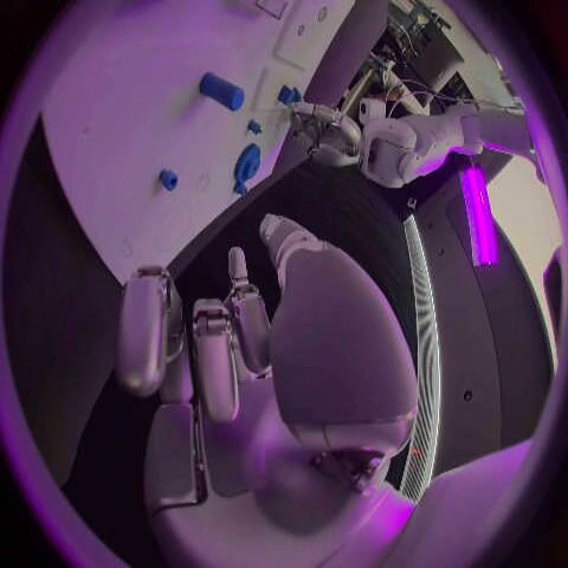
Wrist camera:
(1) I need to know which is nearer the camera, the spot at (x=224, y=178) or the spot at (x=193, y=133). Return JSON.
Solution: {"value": "spot at (x=193, y=133)"}
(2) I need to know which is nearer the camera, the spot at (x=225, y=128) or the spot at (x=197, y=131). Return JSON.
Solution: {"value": "spot at (x=197, y=131)"}
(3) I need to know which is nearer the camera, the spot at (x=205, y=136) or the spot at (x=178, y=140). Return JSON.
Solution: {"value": "spot at (x=178, y=140)"}
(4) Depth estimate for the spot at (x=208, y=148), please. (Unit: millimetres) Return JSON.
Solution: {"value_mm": 148}
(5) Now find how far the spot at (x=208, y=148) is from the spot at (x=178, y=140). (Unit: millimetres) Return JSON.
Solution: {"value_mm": 50}
